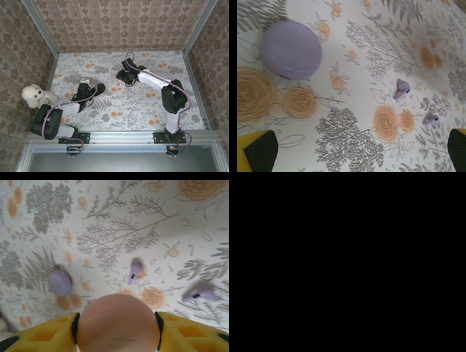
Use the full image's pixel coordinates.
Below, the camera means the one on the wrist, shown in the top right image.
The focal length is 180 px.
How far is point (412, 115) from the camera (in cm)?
24.9
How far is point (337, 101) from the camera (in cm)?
17.5
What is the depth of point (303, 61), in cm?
14.1
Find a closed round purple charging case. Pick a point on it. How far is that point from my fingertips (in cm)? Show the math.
Where the fingertips would meet: at (362, 138), depth ~ 9.4 cm
Closed round purple charging case: at (291, 49), depth ~ 13.6 cm
Forward = object depth - fingertip depth = 13.6 - 9.4 = 4.2 cm
Right of the fingertips ~ -5.3 cm
Down from the fingertips ~ -5.2 cm
Total distance = sqrt(forward**2 + right**2 + down**2) = sqrt(4.2**2 + (-5.3)**2 + (-5.2)**2) = 8.5 cm
